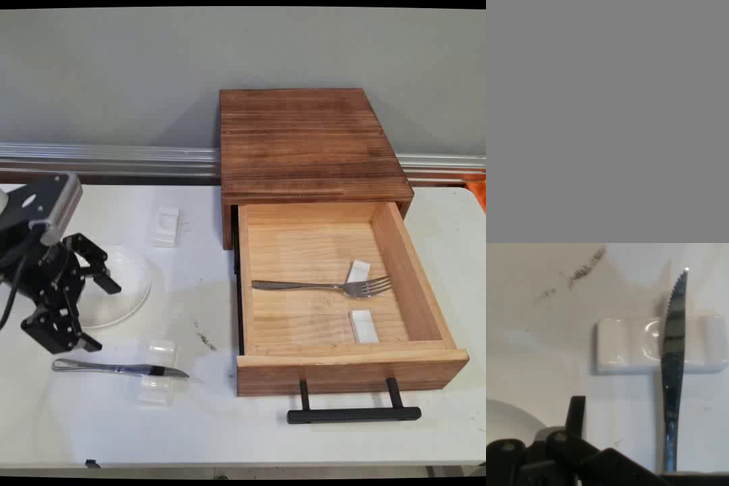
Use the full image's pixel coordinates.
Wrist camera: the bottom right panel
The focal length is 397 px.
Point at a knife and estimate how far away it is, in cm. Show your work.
Position in the image: (673, 369)
Opposite edges: (661, 369), (683, 370)
Apparent size = √((683 − 661)² + (370 − 369)²) = 22 px
Real size ≈ 1.6 cm
Depth = focal length × real size / apparent size = 397 × 1.6 / 22 = 28.9 cm
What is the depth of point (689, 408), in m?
0.298
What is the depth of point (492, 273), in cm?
31.9
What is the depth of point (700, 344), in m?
0.293
